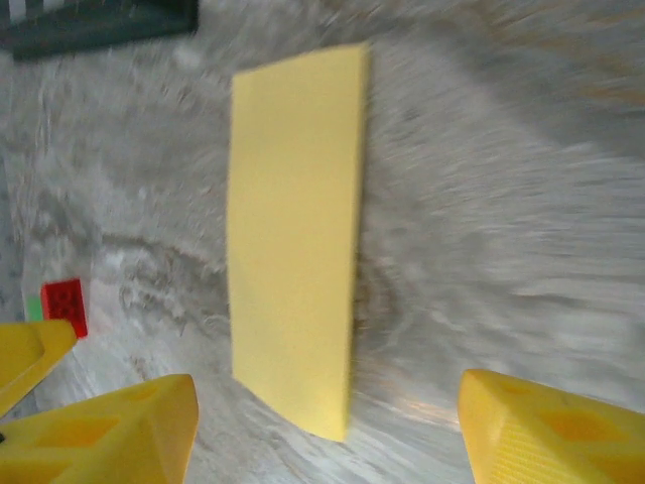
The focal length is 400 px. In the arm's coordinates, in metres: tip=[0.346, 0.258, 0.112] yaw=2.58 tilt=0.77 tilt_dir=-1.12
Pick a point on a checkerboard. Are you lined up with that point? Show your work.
Checkerboard: pixel (101, 25)
Where the gripper would land, going straight down: (466, 313)
Gap right in the picture ≈ -0.222 m
Gap up in the picture ≈ 0.171 m
Picture right, in the arm's axes = (cos(yaw), sin(yaw)) = (cos(2.58), sin(2.58)) = (-0.846, 0.533)
Picture up, in the arm's axes = (-sin(yaw), cos(yaw)) = (-0.533, -0.846)
Move = gap right × picture right + gap up × picture up = -0.222 × (-0.846, 0.533) + 0.171 × (-0.533, -0.846) = (0.097, -0.263) m
New position = tip + move = (0.346, 0.258) + (0.097, -0.263) = (0.443, -0.005) m
Distance to move = √(0.097² + (-0.263)²) = 0.280 m
Lined up (within 0.02 m)? 0.280 ≥ 0.02, so no
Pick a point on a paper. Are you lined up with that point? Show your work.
Paper: pixel (294, 232)
Where the gripper would land, going straight down: (466, 313)
Gap right in the picture ≈ -0.094 m
Gap up in the picture ≈ 0.033 m
Picture right, in the arm's axes = (cos(yaw), sin(yaw)) = (cos(2.58), sin(2.58)) = (-0.846, 0.533)
Picture up, in the arm's axes = (-sin(yaw), cos(yaw)) = (-0.533, -0.846)
Move = gap right × picture right + gap up × picture up = -0.094 × (-0.846, 0.533) + 0.033 × (-0.533, -0.846) = (0.062, -0.078) m
New position = tip + move = (0.346, 0.258) + (0.062, -0.078) = (0.408, 0.180) m
Distance to move = √(0.062² + (-0.078)²) = 0.100 m
Lined up (within 0.02 m)? 0.100 ≥ 0.02, so no
